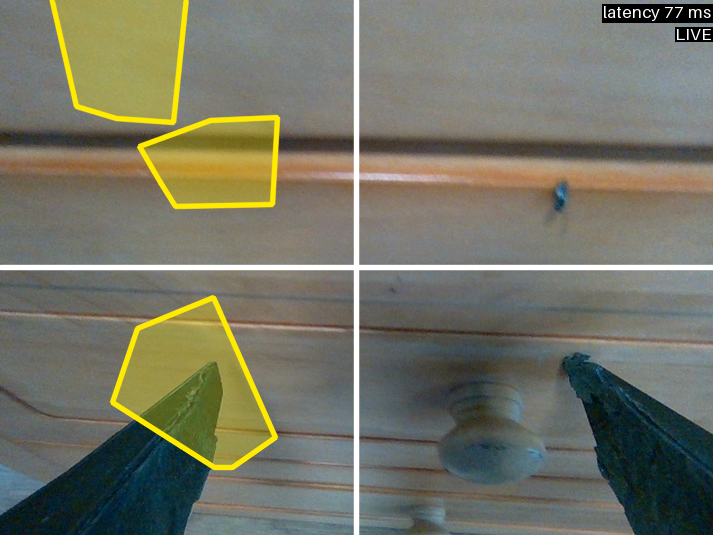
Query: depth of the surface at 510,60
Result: 5.2 cm
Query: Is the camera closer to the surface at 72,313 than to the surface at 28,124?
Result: No
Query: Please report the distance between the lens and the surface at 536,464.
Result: 10.3 cm
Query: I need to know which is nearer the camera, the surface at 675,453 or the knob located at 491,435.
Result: The surface at 675,453
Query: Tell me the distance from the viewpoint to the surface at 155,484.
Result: 7.5 cm
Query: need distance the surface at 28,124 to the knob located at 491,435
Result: 10.3 cm
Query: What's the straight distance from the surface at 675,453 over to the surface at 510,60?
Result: 6.6 cm
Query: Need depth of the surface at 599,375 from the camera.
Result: 8.9 cm
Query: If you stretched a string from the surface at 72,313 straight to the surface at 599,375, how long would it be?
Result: 11.1 cm
